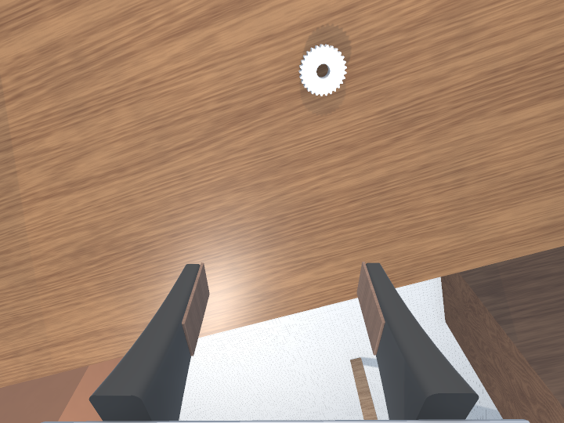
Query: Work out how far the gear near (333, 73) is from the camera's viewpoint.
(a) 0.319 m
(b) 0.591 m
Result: (a)
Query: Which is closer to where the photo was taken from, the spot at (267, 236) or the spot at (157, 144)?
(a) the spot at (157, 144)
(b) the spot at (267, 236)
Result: (a)
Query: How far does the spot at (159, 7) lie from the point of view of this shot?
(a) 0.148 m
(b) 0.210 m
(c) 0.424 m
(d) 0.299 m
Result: (d)
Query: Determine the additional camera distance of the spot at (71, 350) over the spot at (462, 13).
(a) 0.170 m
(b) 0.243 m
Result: (b)
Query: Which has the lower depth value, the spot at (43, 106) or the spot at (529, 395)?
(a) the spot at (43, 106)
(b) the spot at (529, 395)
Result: (a)
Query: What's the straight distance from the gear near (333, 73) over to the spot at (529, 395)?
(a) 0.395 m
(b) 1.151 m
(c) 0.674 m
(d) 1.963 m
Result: (b)
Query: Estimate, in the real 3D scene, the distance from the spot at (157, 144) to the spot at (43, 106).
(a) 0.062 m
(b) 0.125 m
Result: (b)
